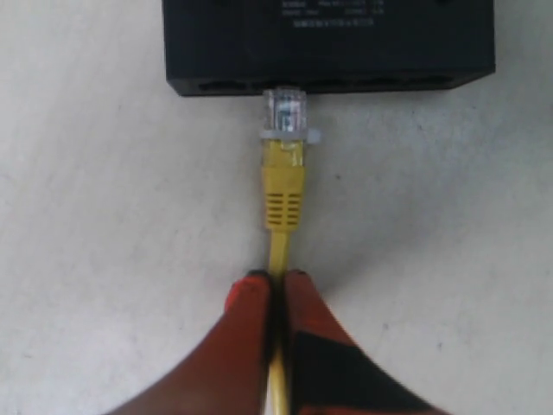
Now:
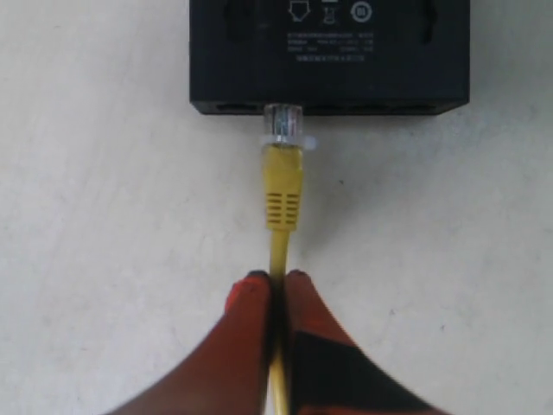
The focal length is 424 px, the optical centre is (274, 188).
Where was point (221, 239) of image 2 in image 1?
[197, 234]
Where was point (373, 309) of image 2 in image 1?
[367, 322]
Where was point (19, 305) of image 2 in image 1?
out of view
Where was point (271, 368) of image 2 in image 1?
on the gripper
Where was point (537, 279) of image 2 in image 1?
[547, 294]
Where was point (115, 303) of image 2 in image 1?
[67, 304]
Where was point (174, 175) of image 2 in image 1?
[145, 157]
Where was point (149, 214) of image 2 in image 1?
[112, 202]
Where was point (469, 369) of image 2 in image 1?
[468, 391]
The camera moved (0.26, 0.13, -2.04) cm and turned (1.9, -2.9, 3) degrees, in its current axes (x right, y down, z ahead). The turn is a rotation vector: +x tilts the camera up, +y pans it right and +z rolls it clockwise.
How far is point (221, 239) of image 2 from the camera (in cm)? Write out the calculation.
Match in image 1: (197, 234)
Lens distortion: small
With the camera's turn undone = (197, 234) rotated by (-1.9, 2.9, -3) degrees = (222, 251)
Shift in y = 251 - 239 = 12 px
Pixels from centre = 251 - 188 = 63 px
Depth = (focal length * move down - pixels from centre * move ahead) / shift = (424 * 0.13 - 63 * (-2.04)) / 12 = (55.12 - (-128.52)) / 12 = 183.64 / 12 = 15.3 cm
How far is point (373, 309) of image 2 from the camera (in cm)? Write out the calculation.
Match in image 1: (367, 322)
Lens distortion: small
With the camera's turn undone = (367, 322) rotated by (-1.9, 2.9, -3) degrees = (398, 334)
Shift in x = 398 - 373 = 25 px
Pixels from centre = 398 - 274 = 124 px
Depth = (focal length * move right - pixels from centre * move ahead) / shift = (424 * 0.26 - 124 * (-2.04)) / 25 = (110.24 - (-252.96)) / 25 = 363.2 / 25 = 14.5 cm
